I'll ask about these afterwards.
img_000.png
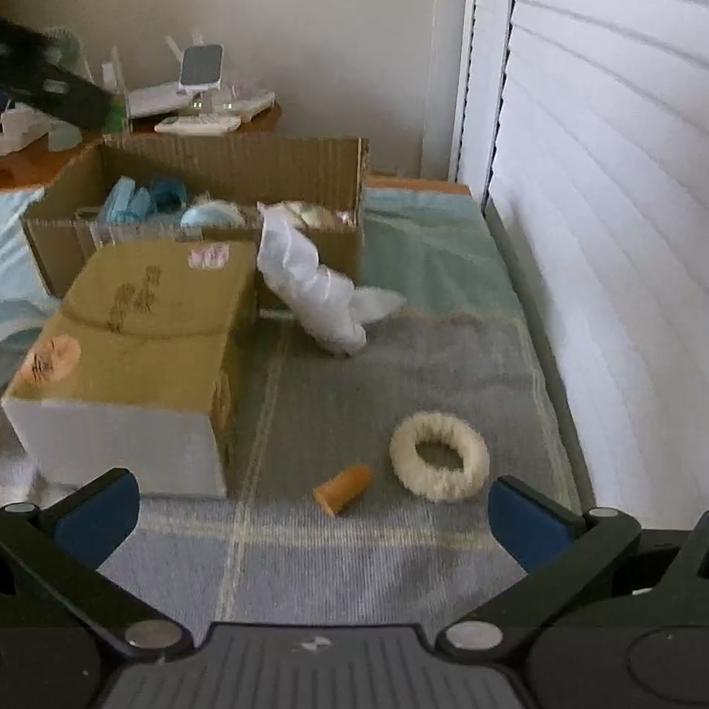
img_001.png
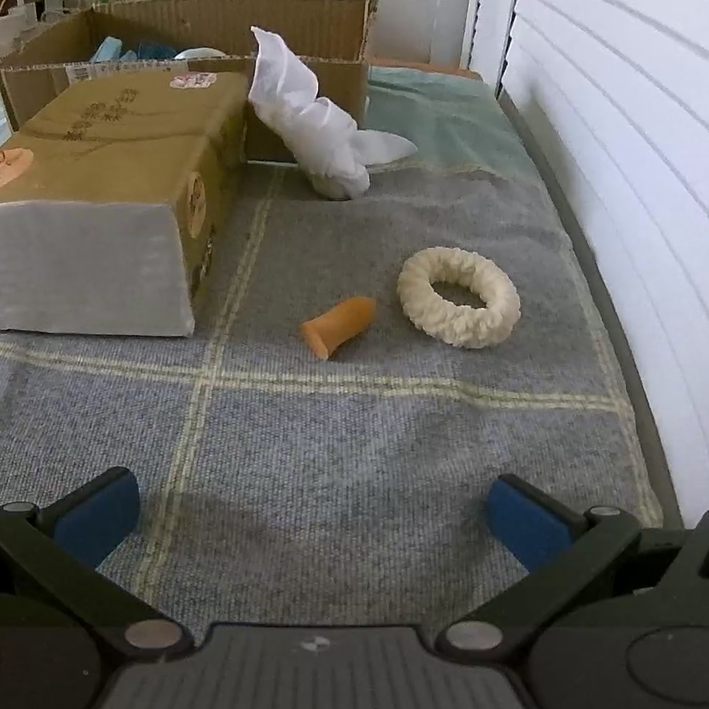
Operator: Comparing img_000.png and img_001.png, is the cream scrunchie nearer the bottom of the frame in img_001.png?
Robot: no
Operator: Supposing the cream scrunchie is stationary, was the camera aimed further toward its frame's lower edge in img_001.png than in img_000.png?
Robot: yes
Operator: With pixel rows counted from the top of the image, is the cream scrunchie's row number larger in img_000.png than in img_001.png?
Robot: yes
